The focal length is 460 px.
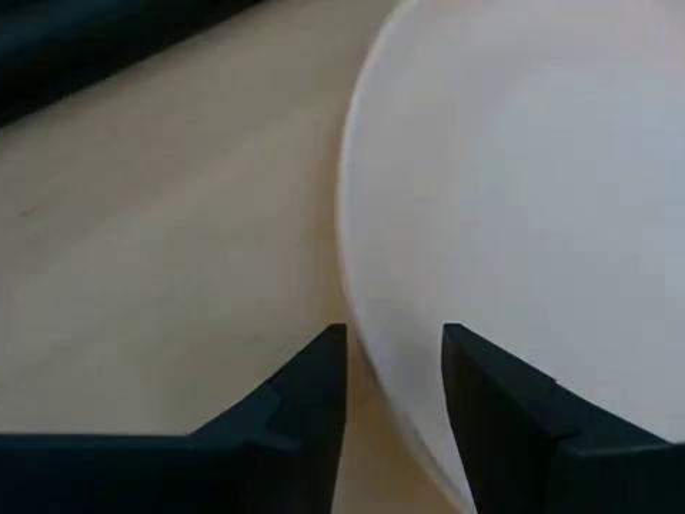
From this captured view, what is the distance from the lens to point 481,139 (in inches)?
5.45

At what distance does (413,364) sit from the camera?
0.12m

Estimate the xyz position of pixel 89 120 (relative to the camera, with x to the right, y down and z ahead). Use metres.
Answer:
(-0.064, -0.034, 0.117)

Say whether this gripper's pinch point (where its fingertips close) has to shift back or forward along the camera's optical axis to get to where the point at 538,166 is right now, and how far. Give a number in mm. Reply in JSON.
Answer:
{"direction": "forward", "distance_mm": 32}

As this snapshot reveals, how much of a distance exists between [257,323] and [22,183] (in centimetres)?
6.5

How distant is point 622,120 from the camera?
0.15 metres

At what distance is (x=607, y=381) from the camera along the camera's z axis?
5.10 inches

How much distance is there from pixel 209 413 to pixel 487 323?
75 millimetres

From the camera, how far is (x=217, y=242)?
0.382 feet

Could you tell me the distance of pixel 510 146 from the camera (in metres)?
0.14

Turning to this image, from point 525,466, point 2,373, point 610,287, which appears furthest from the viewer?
point 610,287

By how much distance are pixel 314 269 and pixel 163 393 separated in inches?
1.82

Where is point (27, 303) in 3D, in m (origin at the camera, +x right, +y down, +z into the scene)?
(-0.071, 0.011, 0.105)

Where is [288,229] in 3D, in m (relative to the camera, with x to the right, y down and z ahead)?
(-0.014, -0.007, 0.121)

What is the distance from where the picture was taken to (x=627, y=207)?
0.14 m

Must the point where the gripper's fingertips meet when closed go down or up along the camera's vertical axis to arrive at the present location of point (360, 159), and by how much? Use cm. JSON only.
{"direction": "up", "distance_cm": 4.7}

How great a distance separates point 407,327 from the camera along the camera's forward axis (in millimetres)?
120

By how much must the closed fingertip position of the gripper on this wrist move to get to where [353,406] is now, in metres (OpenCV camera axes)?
(-0.009, 0.017, 0.005)

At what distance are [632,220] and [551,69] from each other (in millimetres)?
56

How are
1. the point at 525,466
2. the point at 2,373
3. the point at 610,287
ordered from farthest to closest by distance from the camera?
the point at 610,287 → the point at 2,373 → the point at 525,466

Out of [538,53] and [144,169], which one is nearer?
[144,169]

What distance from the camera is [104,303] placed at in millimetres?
108

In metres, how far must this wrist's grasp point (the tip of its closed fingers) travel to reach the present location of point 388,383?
0.01

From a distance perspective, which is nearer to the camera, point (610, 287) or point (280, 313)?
point (280, 313)

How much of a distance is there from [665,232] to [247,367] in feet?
0.45

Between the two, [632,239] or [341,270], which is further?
[632,239]

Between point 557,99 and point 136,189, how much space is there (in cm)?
13.0
